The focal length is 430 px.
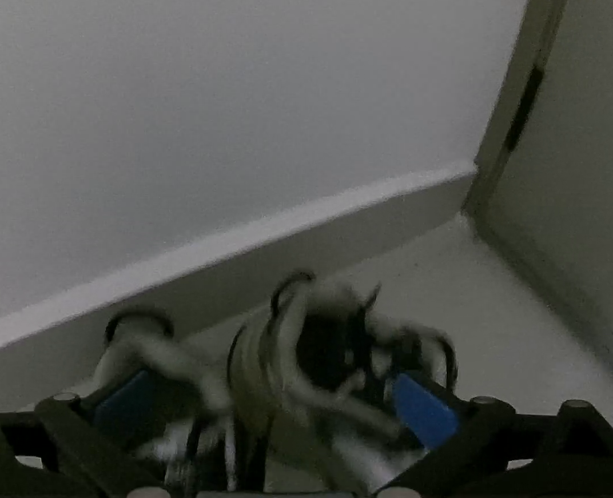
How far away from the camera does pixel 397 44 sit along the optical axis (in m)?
0.314

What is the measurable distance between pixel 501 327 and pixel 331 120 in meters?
0.247

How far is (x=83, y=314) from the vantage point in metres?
0.281

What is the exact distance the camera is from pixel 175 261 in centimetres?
31.9

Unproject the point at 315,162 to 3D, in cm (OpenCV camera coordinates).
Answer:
(0.8, -7.3, 35.4)

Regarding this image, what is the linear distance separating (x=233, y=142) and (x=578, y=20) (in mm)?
360

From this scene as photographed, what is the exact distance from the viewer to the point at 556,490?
5.1 centimetres

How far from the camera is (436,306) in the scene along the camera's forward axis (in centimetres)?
38.2

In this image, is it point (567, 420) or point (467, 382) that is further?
point (467, 382)

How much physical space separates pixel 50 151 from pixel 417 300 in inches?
12.83

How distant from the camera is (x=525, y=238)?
17.15 inches

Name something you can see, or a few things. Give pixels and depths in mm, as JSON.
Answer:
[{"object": "baseboard", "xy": [223, 253], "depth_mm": 334}]

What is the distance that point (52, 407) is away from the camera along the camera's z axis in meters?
0.077

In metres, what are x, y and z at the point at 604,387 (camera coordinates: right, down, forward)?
(0.308, 0.134, 0.336)

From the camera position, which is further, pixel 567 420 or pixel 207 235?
pixel 207 235

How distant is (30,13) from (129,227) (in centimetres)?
16.8

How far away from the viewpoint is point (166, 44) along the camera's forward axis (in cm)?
21.5

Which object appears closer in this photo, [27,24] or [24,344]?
[27,24]
